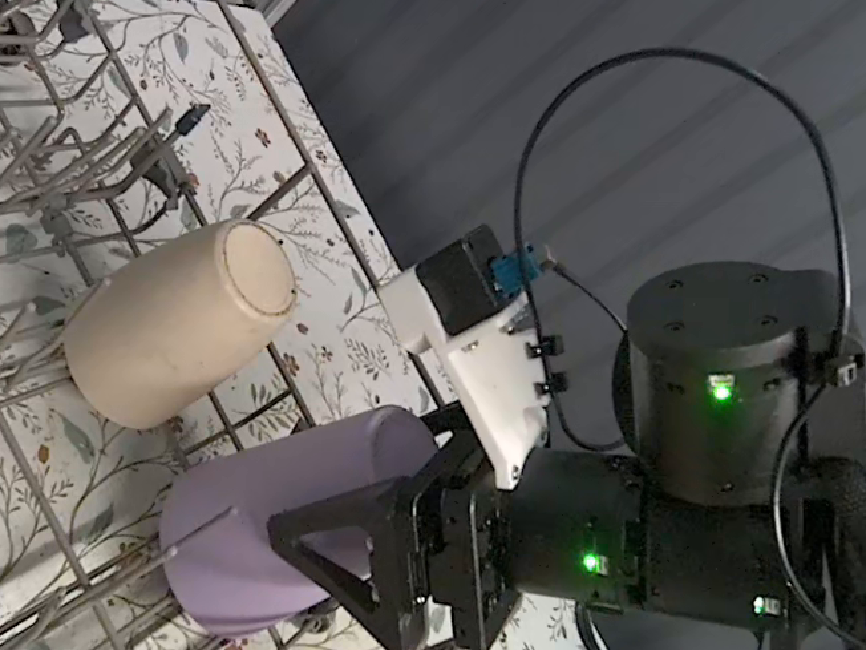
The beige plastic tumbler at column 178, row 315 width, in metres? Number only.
0.068
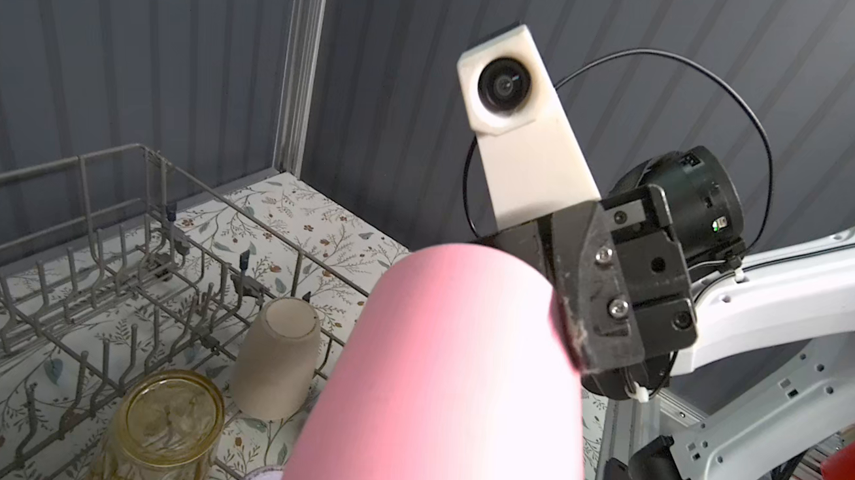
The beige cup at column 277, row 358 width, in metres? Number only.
0.068
